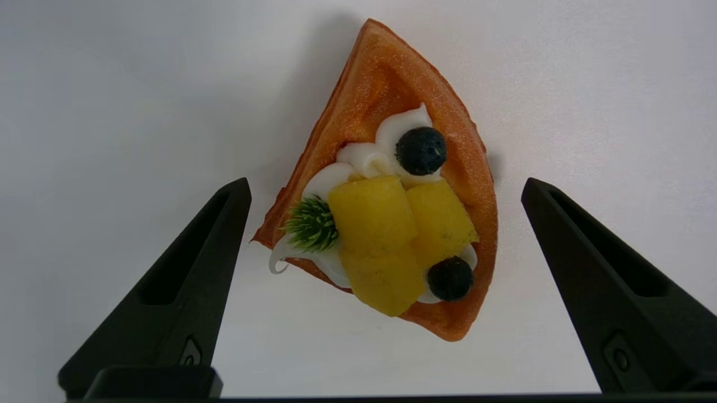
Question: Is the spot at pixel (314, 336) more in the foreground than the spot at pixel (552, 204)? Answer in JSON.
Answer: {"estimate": false}

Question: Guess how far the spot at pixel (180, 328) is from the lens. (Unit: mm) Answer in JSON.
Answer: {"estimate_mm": 72}

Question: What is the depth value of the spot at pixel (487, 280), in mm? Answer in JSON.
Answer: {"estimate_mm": 119}

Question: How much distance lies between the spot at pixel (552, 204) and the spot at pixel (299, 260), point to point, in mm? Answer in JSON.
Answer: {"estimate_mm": 80}

